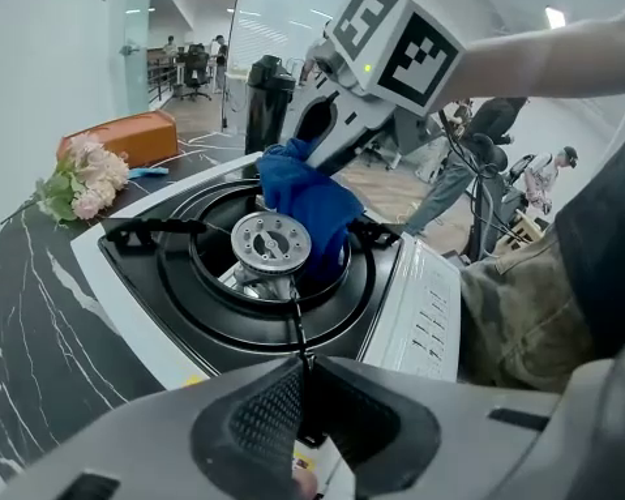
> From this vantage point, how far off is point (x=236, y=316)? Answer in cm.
~11.3 cm
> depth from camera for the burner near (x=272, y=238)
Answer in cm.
~16.9 cm
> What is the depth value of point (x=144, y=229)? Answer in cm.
~12.3 cm
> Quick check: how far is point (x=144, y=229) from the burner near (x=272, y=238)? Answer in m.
~0.105 m
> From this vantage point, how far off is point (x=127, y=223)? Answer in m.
~0.118 m
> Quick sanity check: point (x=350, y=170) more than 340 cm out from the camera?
No
